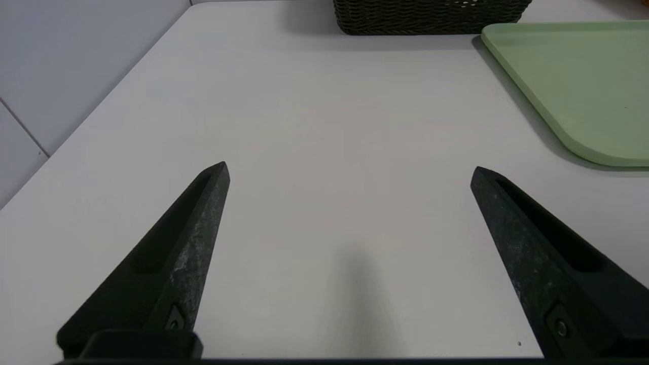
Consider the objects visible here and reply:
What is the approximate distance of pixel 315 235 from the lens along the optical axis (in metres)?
0.216

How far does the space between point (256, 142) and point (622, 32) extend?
473 millimetres

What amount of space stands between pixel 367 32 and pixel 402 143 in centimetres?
22.3

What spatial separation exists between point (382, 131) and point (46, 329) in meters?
0.265

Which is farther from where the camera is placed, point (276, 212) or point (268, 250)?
point (276, 212)

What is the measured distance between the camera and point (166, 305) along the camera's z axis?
6.9cm

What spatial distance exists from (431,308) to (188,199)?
14.6 centimetres

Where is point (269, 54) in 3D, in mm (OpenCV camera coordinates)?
(-64, -156, 403)

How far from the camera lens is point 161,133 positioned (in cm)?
29.8

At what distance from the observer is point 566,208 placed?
0.224 meters

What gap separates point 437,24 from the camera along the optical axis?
41.7 cm

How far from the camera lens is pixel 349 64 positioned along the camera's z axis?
1.239 feet

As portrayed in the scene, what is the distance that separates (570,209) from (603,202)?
2.6cm

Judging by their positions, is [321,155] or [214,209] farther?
[321,155]

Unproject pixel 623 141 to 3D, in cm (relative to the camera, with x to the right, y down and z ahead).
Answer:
(24.8, -3.2, 26.6)

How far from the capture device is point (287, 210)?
0.759 ft

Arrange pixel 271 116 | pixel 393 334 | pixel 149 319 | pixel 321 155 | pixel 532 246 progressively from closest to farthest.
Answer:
pixel 149 319 → pixel 532 246 → pixel 393 334 → pixel 321 155 → pixel 271 116

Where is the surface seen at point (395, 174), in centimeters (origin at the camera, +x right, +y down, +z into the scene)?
(5.7, -0.4, 25.2)

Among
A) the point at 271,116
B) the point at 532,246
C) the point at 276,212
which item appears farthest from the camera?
the point at 271,116

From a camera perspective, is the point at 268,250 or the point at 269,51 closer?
the point at 268,250

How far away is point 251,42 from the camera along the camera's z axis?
0.429m

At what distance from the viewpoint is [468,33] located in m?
0.428

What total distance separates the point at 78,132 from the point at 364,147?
10.42 inches
